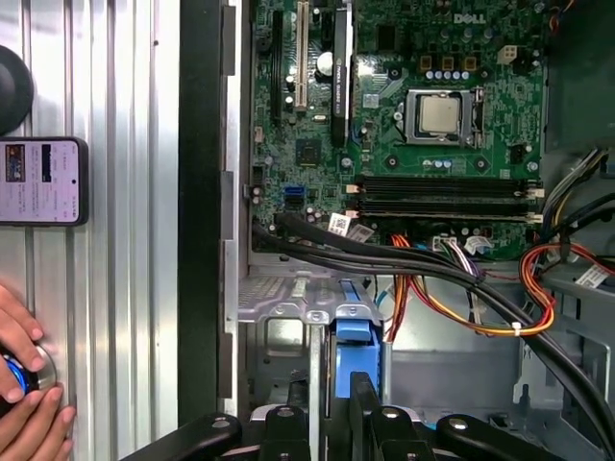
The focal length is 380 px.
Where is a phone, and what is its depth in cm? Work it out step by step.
Location: (43, 170)
Edge pixels: (44, 137), (44, 225)
Apparent size = 225 - 137 = 88 px
Real size ≈ 7.9 cm
Depth = focal length × real size / apparent size = 380 × 7.9 / 88 = 34.1 cm
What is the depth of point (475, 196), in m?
0.318
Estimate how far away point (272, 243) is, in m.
0.286
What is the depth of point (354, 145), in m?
0.325
